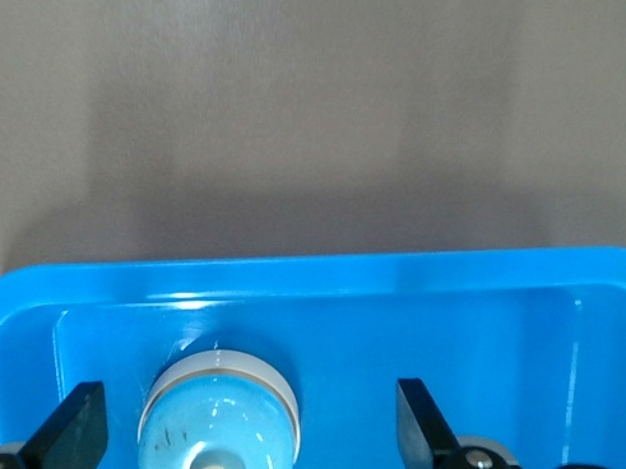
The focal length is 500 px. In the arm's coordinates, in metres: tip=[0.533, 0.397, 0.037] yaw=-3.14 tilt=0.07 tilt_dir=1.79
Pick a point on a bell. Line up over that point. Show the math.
Bell: pixel (216, 430)
Spot straight below the gripper: (254, 339)
Error right in the image ≈ -0.013 m
Error up in the image ≈ -0.017 m
Image right, in the arm's axes = (cos(yaw), sin(yaw)) = (cos(-3.14), sin(-3.14)) = (-1.000, -0.002)
Image up, in the arm's axes = (-sin(yaw), cos(yaw)) = (0.002, -1.000)
Move = error right × image right + error up × image up = -0.013 × (-1.000, -0.002) + (-0.017) × (0.002, -1.000) = (0.013, 0.017) m
New position = tip + move = (0.533, 0.397) + (0.013, 0.017) = (0.546, 0.414) m
Distance to move = √(0.013² + 0.017²) = 0.021 m
Lined up before moving (within 0.02 m)? 0.021 ≥ 0.02, so no
